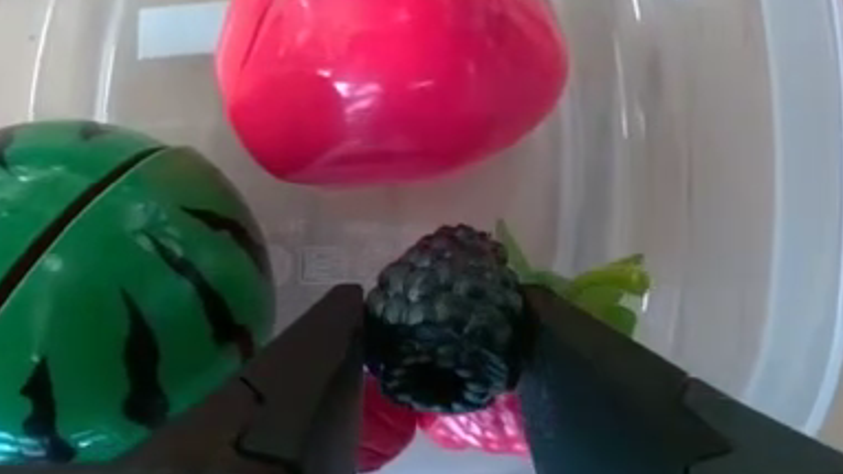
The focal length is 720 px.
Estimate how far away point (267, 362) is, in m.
0.08
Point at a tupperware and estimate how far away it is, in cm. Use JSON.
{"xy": [778, 126], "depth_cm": 15.3}
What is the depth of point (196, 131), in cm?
15.9
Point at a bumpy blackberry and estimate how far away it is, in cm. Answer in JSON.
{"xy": [443, 318], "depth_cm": 9.3}
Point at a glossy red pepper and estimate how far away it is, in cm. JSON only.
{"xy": [381, 16], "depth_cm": 10.1}
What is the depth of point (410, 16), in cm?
10.1
